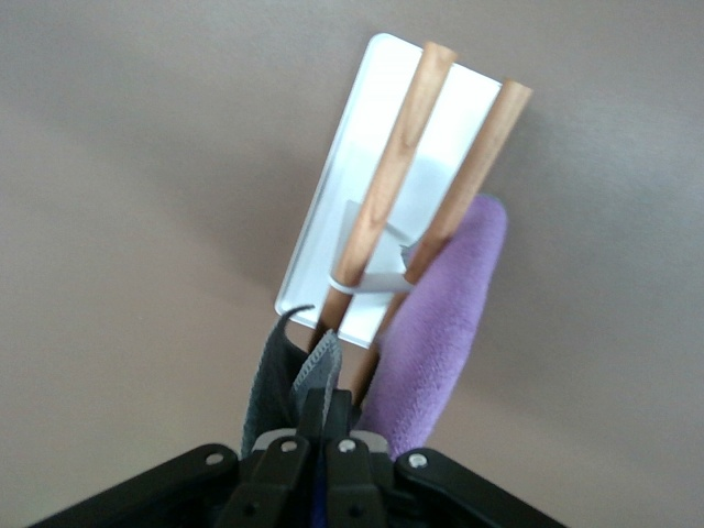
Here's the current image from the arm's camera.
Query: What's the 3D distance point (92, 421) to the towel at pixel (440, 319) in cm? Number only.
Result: 46.3
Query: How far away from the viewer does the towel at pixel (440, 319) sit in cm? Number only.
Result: 18.7
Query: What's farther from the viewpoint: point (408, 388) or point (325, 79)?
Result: point (325, 79)
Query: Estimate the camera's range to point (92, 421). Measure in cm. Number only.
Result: 47.4
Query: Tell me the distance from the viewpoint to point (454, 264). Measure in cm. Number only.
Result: 21.3
